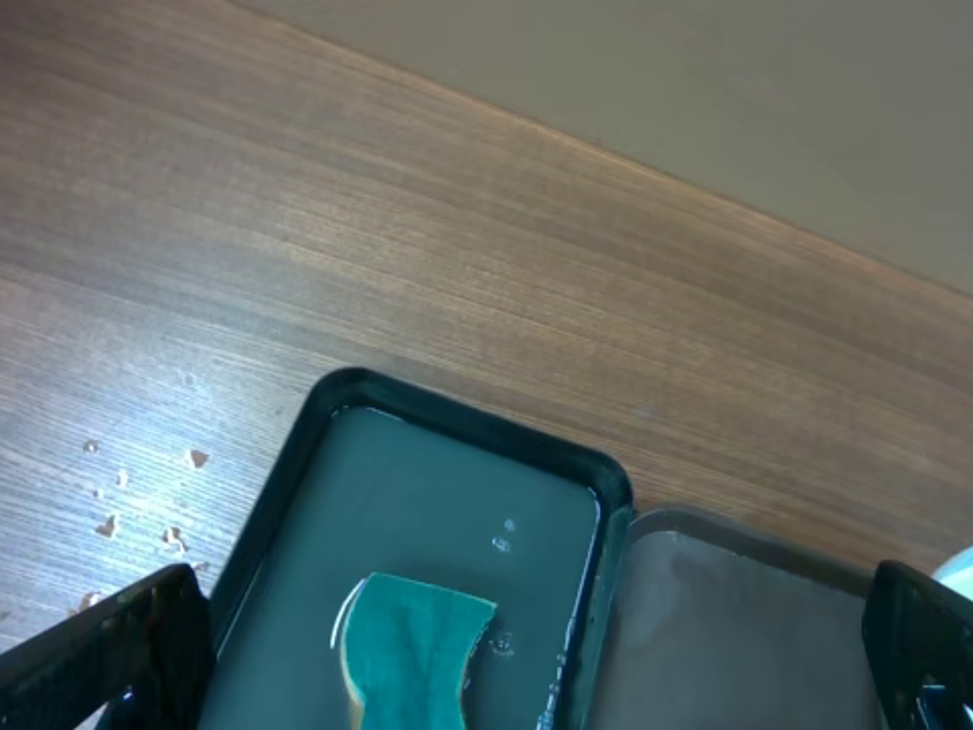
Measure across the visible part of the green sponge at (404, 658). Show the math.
Physical span ≈ 6.1 cm
Endpoints: (343, 642), (464, 675)
Apparent span = √((464 - 343)² + (675 - 642)²) = 125 px
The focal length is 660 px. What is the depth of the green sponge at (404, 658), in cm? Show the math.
Depth = focal length × physical span / apparent span = 660 × 6.1 / 125 = 32.2 cm
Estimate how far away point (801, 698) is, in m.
0.373
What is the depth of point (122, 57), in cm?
47.3
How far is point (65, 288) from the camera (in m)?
0.391
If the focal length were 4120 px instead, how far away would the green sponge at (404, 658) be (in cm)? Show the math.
Depth = focal length × physical span / apparent span = 4120 × 6.1 / 125 = 201.1 cm
